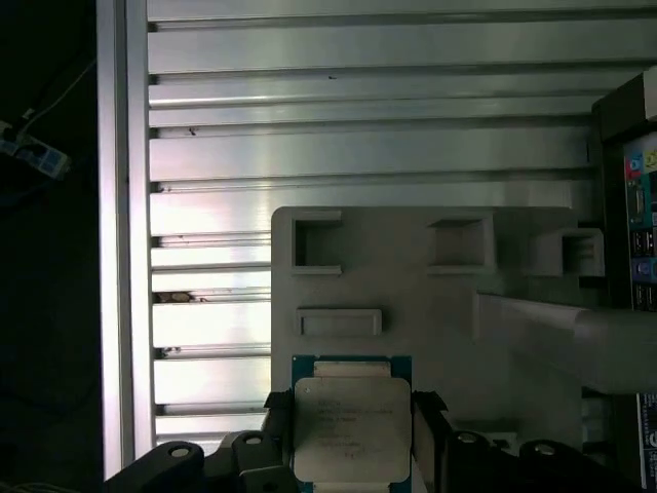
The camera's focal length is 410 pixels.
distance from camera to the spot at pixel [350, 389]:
14 cm.
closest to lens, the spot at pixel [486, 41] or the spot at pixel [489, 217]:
The spot at pixel [489, 217].
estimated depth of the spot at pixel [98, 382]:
109 cm.
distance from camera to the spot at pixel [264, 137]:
29 cm.
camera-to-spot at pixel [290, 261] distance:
25 cm.
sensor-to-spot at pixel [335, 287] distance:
28 cm.
